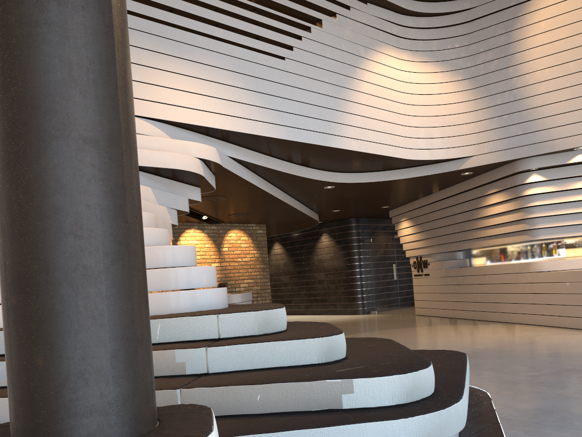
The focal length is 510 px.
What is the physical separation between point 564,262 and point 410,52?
4.28m

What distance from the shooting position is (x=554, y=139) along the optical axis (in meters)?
7.88

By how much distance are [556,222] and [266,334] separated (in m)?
6.74

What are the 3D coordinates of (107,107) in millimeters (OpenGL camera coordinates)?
(-477, 284, -1366)

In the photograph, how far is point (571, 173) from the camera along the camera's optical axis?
26.5ft

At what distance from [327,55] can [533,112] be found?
331 cm

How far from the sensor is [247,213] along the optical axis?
34.7 ft

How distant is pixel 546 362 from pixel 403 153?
158 inches

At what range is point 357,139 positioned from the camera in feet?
25.2

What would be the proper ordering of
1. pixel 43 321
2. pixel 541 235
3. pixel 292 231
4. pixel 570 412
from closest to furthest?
pixel 43 321, pixel 570 412, pixel 541 235, pixel 292 231

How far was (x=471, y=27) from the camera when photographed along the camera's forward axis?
8705mm

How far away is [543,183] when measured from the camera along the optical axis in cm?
830

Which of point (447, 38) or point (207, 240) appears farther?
point (207, 240)

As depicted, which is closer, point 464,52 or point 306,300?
point 464,52

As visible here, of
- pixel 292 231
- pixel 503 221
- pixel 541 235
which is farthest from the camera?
pixel 292 231

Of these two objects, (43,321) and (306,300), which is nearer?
(43,321)

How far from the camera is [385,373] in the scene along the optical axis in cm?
269

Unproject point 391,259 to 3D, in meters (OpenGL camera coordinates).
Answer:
(2.67, -1.08, -13.59)

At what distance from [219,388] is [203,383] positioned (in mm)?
140

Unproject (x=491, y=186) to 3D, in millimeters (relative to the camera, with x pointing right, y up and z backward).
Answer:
(3527, 551, -9165)

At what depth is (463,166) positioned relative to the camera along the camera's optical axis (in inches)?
339

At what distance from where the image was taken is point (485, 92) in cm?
850

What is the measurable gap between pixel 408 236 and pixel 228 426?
1066cm
